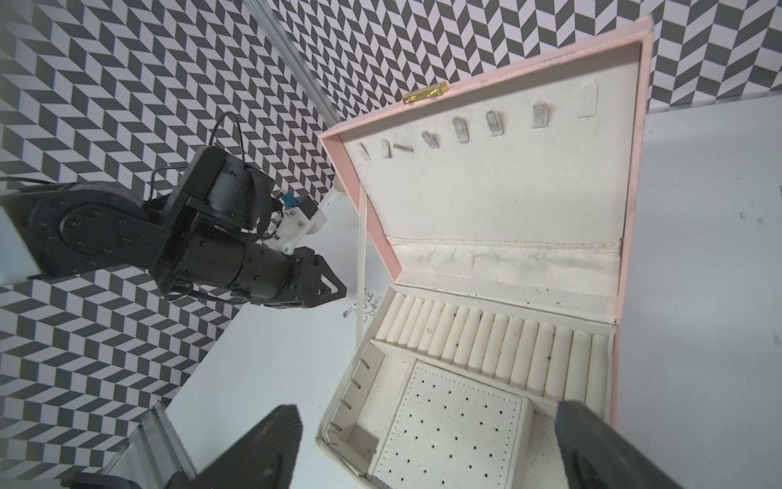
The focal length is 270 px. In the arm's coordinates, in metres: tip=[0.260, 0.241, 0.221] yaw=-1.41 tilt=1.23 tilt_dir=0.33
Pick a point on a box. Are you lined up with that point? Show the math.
Box: pixel (495, 170)
Spot straight below the gripper: (498, 464)
Offset right in the picture ≈ 0.051 m
Offset up in the picture ≈ 0.155 m
Picture right, in the arm's axes = (cos(yaw), sin(yaw)) = (cos(-1.41), sin(-1.41)) = (0.160, -0.987)
Picture up, in the arm's axes = (-sin(yaw), cos(yaw)) = (0.987, 0.160)
Move = offset right * picture right + offset up * picture up = 0.051 * (0.160, -0.987) + 0.155 * (0.987, 0.160) = (0.161, -0.026) m
Target = tip + move = (0.260, 0.241) + (0.161, -0.026) = (0.421, 0.215) m
Distance to move = sqrt(0.161^2 + (-0.026)^2) = 0.163 m
Lined up (within 0.02 m)? 0.163 >= 0.02, so no
